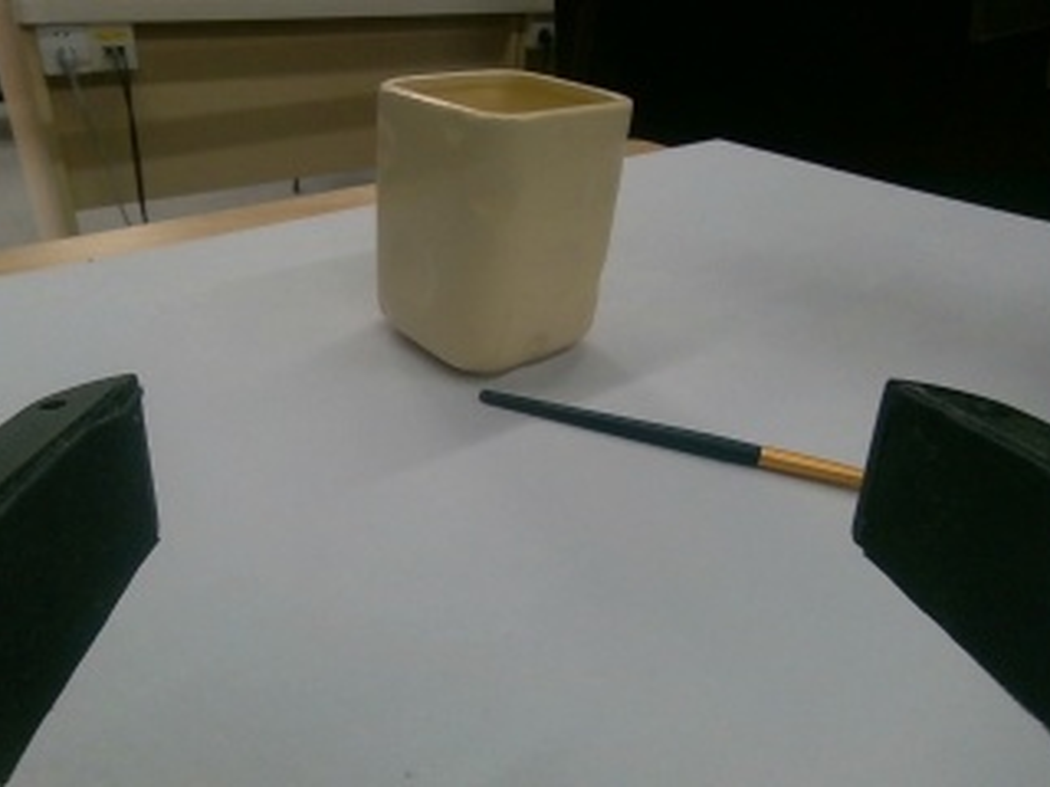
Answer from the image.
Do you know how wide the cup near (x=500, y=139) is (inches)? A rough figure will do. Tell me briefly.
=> A gripper closing on the cup near (x=500, y=139) needs an opening of about 4 inches.
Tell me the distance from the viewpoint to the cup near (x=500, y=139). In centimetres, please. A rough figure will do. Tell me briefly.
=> In camera coordinates, the cup near (x=500, y=139) has a depth of 25 centimetres.
